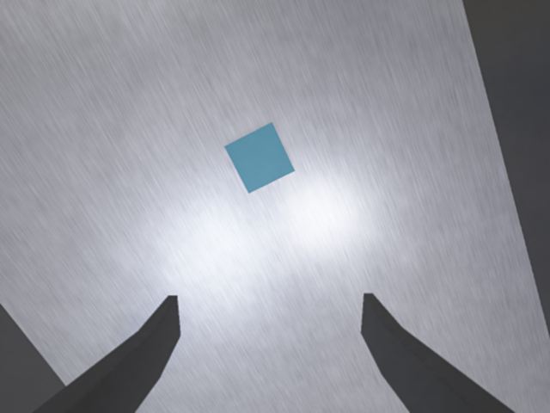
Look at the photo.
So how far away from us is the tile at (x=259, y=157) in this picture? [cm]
About 38.3 centimetres.

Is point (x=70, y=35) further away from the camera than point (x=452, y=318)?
no

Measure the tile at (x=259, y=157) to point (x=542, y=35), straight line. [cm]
It comes to 122.1 centimetres.

